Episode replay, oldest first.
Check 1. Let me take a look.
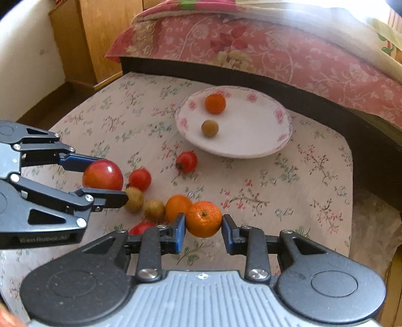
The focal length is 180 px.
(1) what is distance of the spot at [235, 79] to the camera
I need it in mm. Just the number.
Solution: 350
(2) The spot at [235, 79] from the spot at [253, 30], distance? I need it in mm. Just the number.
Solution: 115
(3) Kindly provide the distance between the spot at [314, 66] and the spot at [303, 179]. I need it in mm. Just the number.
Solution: 212
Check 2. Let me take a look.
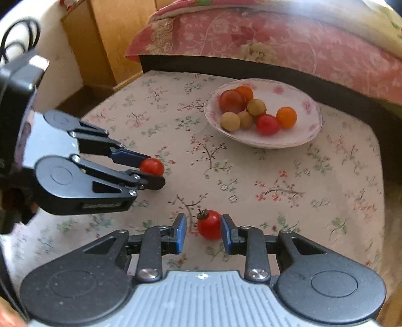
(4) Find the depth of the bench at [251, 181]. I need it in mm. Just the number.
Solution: 219
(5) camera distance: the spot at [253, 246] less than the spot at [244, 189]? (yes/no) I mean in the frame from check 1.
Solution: Yes
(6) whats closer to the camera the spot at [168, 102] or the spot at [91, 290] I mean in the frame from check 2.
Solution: spot at [91, 290]
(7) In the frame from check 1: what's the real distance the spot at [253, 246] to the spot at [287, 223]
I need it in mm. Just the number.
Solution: 149
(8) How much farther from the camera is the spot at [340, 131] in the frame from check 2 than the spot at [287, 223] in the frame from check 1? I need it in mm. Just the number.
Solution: 46
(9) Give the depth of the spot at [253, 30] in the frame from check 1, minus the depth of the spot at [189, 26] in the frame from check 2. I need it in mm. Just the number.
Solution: -71
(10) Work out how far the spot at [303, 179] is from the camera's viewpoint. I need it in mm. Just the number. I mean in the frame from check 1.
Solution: 237
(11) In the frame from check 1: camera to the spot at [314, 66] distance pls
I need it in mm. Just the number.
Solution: 250
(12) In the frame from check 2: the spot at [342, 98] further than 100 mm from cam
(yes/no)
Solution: Yes
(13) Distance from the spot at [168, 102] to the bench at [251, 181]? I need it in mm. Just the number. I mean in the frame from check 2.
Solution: 235
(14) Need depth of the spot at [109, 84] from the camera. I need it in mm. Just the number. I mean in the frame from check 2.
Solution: 799
